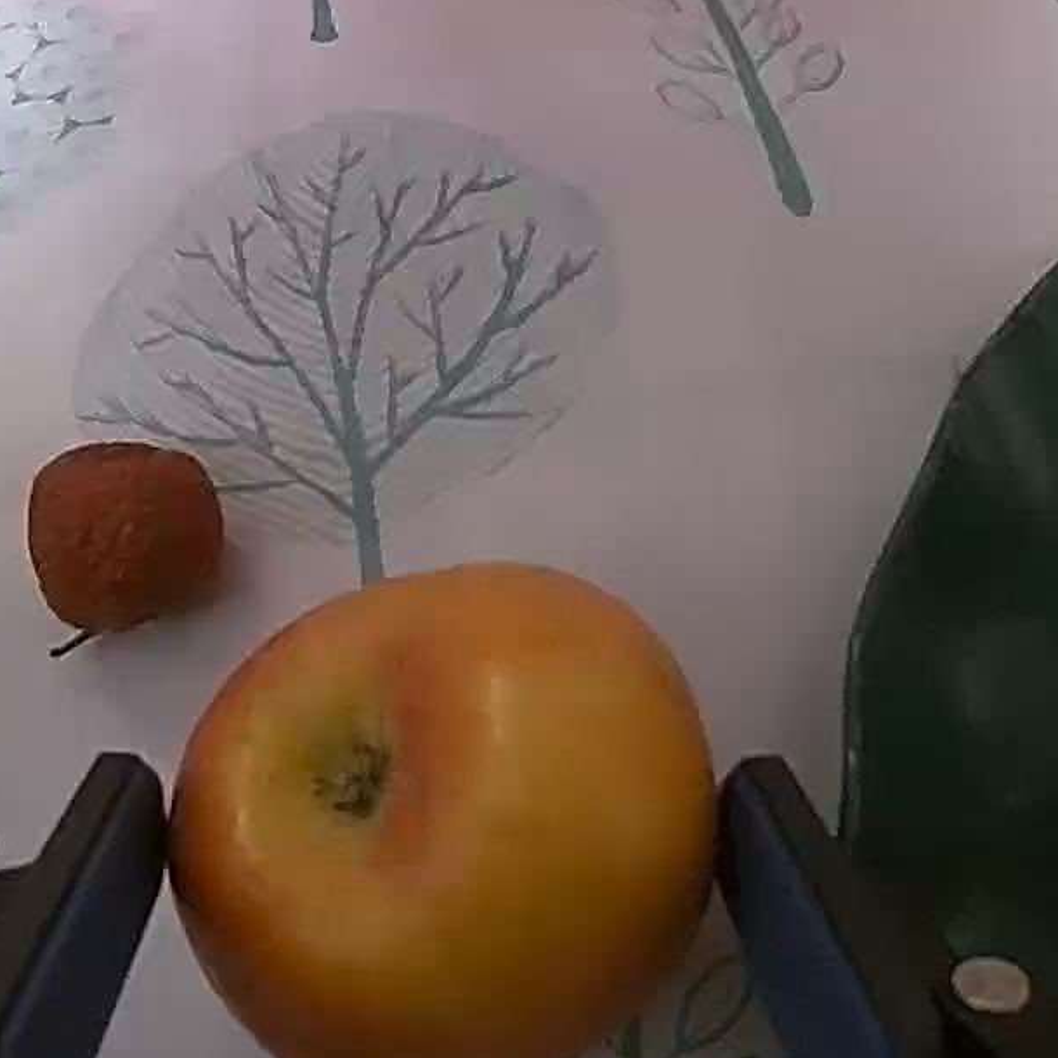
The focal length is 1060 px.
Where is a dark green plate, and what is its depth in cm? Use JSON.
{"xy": [1044, 515], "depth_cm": 14.4}
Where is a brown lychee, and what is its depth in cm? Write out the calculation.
Pixel: (125, 538)
Endpoints: (103, 443), (149, 624)
Apparent size = sqrt((149 - 103)^2 + (624 - 443)^2) = 187 px
Real size: about 2.8 cm
Distance = focal length * real size / apparent size = 1060 * 2.8 / 187 = 15.9 cm
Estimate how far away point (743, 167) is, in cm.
19.2
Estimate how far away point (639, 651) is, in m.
0.111
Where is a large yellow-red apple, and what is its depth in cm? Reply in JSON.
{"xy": [444, 829], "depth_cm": 9.8}
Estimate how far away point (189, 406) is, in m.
0.184
